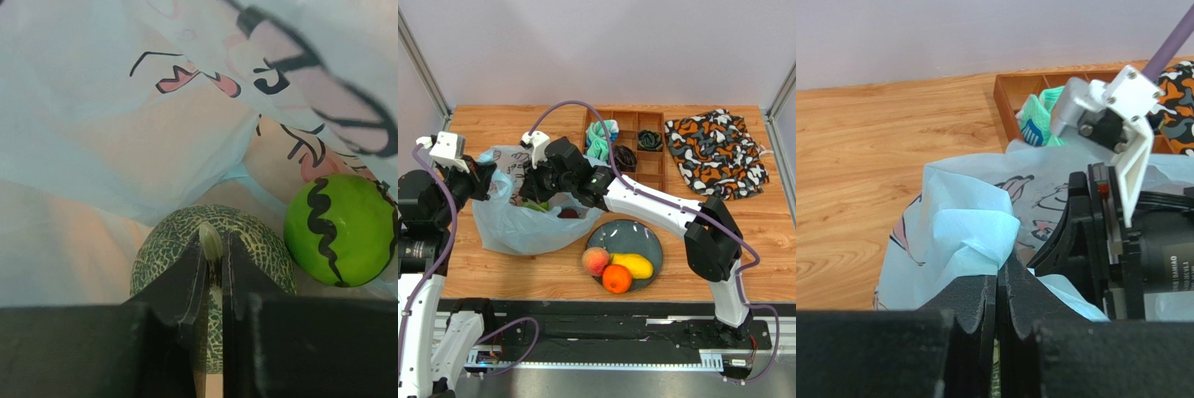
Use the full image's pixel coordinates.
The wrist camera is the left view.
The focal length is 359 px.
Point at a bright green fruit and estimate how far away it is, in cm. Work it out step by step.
Location: (340, 230)
Endpoints: (290, 203), (393, 254)
Span in the image = √((393 − 290)² + (254 − 203)²) = 115 px
Physical span ≈ 7.6 cm
Depth = focal length × physical span / span in the image = 359 × 7.6 / 115 = 23.7 cm
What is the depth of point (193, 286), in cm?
8.8
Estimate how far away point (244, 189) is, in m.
0.345
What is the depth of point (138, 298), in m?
0.081
